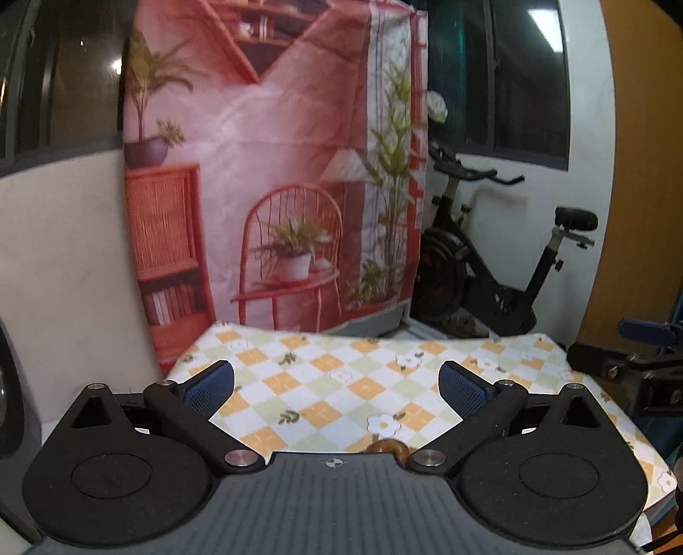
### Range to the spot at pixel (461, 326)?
1651mm

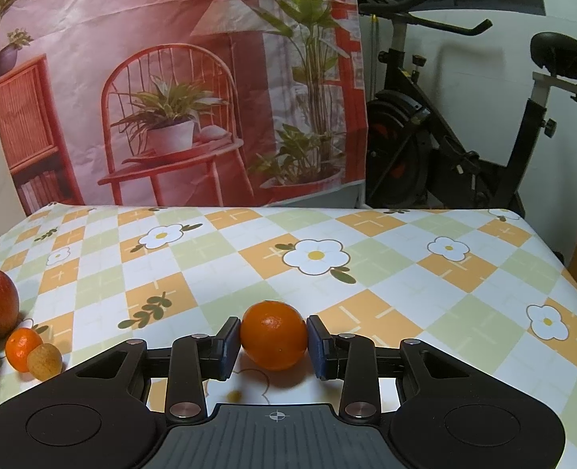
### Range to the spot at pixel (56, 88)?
562mm

